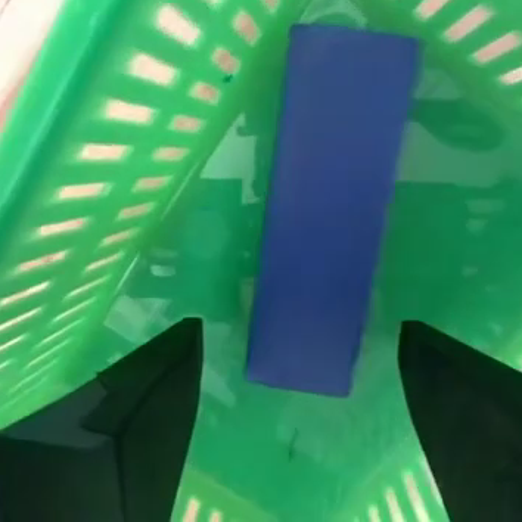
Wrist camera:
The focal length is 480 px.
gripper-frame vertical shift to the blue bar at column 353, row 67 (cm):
6 up
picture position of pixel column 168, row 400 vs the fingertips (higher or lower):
lower
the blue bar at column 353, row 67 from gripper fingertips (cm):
6
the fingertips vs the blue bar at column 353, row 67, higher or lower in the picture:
lower
